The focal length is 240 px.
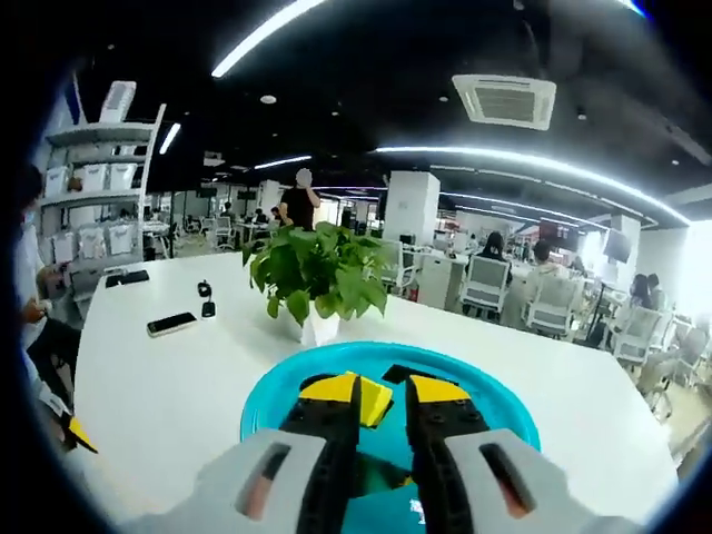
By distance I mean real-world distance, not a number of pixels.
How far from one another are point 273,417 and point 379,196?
5.57 meters

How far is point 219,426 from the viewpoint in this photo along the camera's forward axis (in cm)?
24.2

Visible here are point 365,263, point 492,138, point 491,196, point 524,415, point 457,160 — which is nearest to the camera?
point 524,415

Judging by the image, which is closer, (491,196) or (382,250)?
(382,250)

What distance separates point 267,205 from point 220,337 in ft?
19.04

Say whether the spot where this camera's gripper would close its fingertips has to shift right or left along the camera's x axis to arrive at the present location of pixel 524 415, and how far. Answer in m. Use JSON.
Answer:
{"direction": "right", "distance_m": 0.101}

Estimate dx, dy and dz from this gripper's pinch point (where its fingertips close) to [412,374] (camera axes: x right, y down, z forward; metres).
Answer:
(0.022, 0.035, 0.063)

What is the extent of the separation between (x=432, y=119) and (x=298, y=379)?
3380 mm

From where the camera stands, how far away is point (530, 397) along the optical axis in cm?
39.8

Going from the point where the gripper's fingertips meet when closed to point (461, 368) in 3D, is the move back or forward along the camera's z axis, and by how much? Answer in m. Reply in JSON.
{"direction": "forward", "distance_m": 0.064}

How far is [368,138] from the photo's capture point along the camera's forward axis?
11.761 ft

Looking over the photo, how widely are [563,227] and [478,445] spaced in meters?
3.42

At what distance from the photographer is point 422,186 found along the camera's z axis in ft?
15.63

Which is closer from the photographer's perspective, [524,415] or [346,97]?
[524,415]

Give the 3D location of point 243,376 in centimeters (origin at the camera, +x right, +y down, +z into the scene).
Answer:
(-26.2, 21.0, 37.9)

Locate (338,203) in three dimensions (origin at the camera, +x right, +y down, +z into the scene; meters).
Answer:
(-0.871, -1.670, 5.486)

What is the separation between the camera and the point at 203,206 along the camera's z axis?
528.2cm

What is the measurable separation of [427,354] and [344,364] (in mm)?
80

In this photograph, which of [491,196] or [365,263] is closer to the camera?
[365,263]

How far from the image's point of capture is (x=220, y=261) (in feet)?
4.09

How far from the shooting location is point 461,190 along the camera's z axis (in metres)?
5.56

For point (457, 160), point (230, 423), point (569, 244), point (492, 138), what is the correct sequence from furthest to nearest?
point (457, 160) → point (492, 138) → point (569, 244) → point (230, 423)

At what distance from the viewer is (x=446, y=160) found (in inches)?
168.49

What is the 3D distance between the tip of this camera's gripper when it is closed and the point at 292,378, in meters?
0.08

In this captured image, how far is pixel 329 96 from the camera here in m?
2.32

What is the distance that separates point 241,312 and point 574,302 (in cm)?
262.4

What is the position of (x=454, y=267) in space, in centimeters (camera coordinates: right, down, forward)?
(107.0, -5.3, 301.1)
